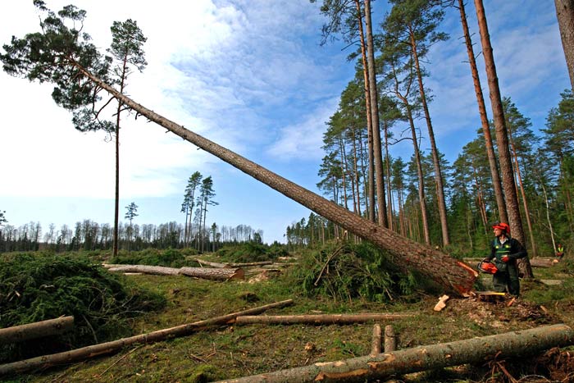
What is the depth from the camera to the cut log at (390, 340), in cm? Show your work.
Edges: (389, 324), (389, 352)
Actual span across the view ≈ 34.2 cm
Span in the image = 352 - 324 = 28 px
Focal length ≈ 280 px
Depth = focal length * actual span / span in the image = 280 * 34.2 / 28 = 342.0 cm
